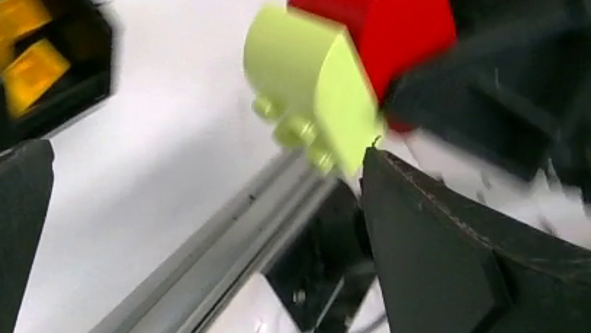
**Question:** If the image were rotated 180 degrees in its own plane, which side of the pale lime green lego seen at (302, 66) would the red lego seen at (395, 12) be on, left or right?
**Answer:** left

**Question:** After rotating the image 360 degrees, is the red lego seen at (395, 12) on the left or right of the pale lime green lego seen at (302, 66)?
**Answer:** right

